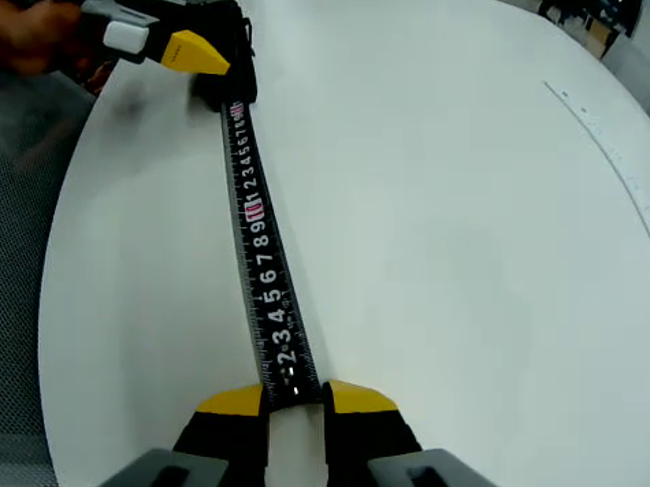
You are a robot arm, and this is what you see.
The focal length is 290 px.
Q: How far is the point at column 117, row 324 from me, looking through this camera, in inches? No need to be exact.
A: 5 in.
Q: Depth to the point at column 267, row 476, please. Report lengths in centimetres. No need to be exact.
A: 10 cm.
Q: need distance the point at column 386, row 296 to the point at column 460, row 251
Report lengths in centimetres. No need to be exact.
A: 5 cm.
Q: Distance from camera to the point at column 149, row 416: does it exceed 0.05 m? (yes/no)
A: Yes.
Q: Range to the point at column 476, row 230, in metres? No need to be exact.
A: 0.16 m.
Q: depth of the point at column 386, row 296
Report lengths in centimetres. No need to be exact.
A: 15 cm.
